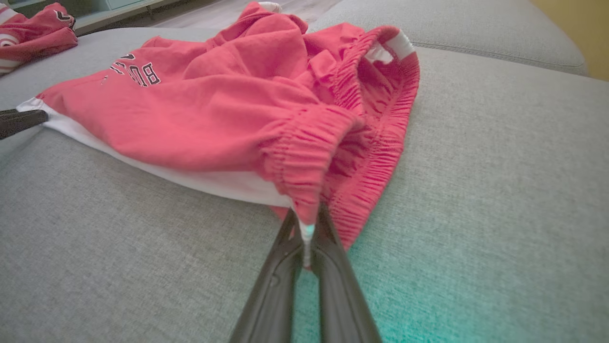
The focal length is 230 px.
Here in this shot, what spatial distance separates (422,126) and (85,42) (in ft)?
1.707

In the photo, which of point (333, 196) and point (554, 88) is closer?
point (333, 196)

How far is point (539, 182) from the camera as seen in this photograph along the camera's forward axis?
129 millimetres

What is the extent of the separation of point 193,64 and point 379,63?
0.458 feet

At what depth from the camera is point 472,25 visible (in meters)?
0.428

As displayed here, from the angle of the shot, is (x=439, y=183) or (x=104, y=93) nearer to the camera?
(x=439, y=183)

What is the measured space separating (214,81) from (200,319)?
5.23 inches

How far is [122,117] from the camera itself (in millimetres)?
152

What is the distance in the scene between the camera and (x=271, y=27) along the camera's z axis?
0.628 feet

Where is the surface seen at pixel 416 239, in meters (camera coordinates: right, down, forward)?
(0.053, 0.023, 0.111)

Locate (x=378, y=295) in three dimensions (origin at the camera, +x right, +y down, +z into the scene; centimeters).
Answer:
(3.1, 4.4, 9.8)

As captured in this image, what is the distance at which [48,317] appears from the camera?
0.337 feet

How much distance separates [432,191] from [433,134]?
50 millimetres

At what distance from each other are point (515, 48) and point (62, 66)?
693mm

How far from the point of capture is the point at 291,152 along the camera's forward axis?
3.53 inches

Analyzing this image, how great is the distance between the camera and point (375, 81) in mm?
174

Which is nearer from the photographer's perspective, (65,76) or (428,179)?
(428,179)

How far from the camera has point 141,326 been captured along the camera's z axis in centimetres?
9.8

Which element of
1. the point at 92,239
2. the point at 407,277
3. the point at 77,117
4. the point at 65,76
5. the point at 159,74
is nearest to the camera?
the point at 407,277

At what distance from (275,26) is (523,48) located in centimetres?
46.5

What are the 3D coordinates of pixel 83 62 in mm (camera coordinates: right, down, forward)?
(-282, -163, 283)

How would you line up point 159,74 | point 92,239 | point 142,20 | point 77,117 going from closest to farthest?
point 92,239, point 77,117, point 159,74, point 142,20

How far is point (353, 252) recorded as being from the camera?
0.109m
